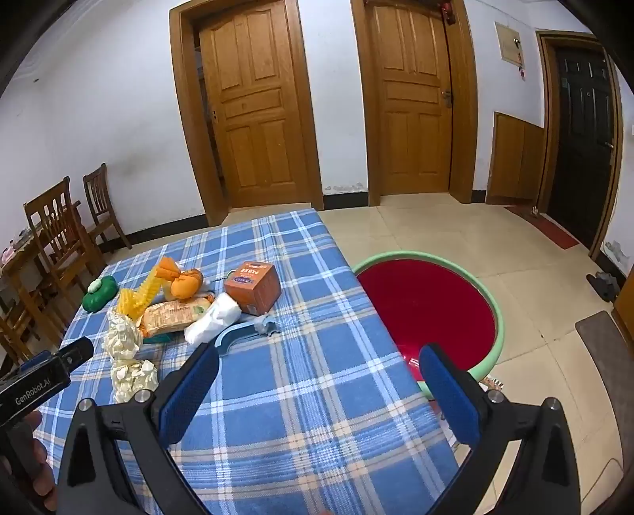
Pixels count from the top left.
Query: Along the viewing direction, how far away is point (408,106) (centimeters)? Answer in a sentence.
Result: That's 154.5 centimeters.
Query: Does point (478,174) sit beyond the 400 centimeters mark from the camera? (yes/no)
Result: no
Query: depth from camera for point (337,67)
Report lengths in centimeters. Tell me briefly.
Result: 119.5 centimeters or so.
